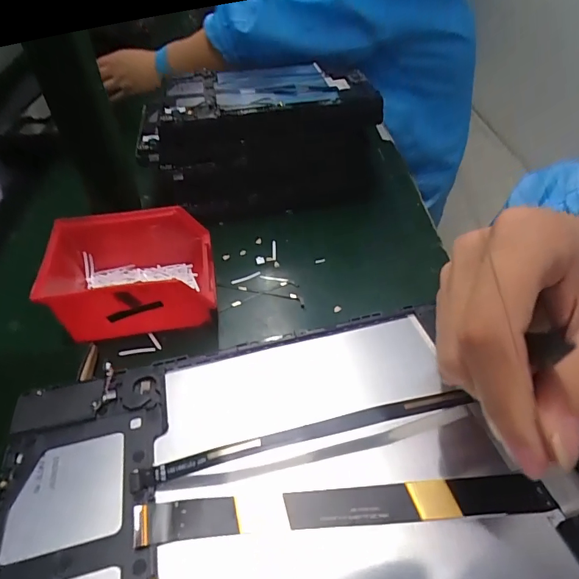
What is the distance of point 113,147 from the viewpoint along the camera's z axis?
0.46m

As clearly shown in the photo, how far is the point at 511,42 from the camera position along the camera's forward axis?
0.92 metres

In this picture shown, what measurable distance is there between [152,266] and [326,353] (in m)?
0.29

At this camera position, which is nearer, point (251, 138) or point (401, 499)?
point (401, 499)

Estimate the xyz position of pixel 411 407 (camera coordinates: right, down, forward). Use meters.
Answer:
(0.050, 0.048, 0.177)

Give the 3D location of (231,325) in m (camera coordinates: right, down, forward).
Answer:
(-0.055, 0.034, 0.409)

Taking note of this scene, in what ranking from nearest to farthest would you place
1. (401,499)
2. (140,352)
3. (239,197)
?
(401,499) < (140,352) < (239,197)

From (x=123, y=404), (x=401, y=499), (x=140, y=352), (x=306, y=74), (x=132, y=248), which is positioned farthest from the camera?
(x=306, y=74)

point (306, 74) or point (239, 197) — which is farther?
point (306, 74)

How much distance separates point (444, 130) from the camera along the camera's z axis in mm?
811

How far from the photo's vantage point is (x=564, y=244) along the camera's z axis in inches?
5.26

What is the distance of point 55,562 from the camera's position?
0.15 m

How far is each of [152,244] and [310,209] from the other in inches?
8.11

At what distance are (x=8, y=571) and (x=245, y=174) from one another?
1.401ft

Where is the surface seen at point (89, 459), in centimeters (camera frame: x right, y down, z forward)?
(-8.2, 7.0, 17.6)

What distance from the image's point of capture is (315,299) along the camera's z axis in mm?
434

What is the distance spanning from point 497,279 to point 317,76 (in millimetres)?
517

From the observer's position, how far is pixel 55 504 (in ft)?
0.53

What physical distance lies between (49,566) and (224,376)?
99mm

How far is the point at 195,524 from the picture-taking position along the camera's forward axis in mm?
155

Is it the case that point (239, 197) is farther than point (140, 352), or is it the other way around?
point (239, 197)

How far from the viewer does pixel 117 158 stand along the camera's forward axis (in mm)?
469
